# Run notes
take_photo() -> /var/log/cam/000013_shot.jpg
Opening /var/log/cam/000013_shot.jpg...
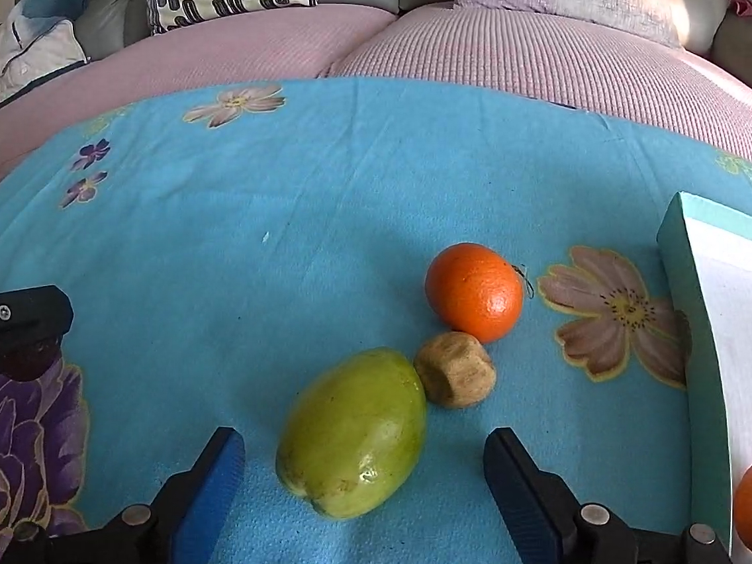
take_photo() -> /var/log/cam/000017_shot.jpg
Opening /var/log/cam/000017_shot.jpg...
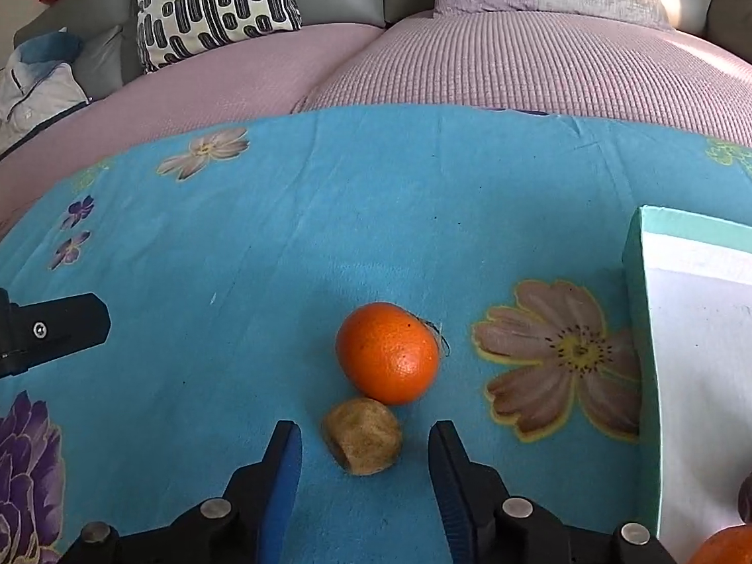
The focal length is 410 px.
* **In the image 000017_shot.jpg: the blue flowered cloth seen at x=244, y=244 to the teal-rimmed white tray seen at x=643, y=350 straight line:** 19.3 centimetres
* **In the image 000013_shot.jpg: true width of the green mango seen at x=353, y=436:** 4.6 centimetres
